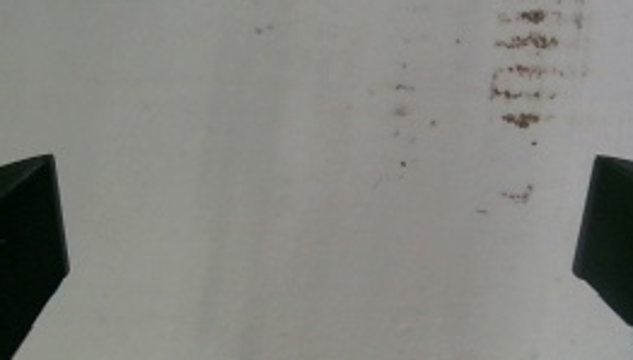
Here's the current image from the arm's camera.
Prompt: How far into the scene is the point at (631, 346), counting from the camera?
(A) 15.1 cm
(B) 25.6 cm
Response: (B)

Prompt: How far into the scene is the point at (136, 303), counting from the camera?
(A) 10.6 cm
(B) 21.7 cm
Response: (B)

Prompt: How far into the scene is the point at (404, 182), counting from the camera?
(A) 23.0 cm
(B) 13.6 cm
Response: (A)

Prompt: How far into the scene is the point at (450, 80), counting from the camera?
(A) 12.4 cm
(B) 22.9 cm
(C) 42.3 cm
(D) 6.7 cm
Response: (B)

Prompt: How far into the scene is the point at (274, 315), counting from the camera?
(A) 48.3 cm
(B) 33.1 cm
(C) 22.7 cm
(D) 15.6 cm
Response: (C)

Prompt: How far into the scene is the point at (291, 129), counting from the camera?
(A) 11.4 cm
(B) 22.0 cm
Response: (B)

